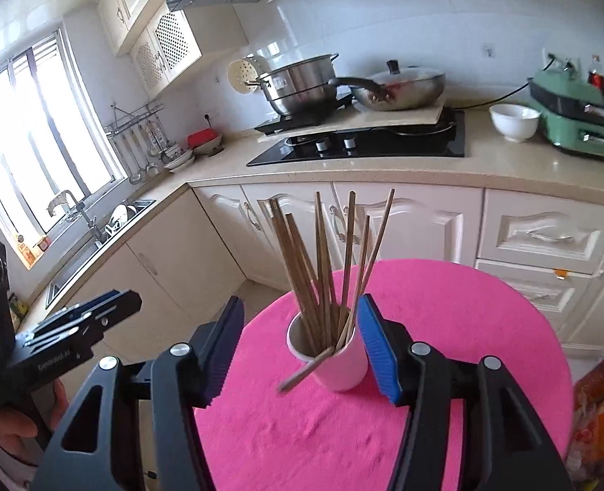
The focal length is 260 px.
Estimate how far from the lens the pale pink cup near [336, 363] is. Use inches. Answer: 10.1 in
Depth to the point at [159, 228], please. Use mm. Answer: 1060 mm
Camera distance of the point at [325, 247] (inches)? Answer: 11.3 in
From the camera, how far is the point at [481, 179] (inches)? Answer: 17.0 in
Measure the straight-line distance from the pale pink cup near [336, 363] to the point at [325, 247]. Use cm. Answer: 13.0 cm
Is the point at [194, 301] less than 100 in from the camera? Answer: yes
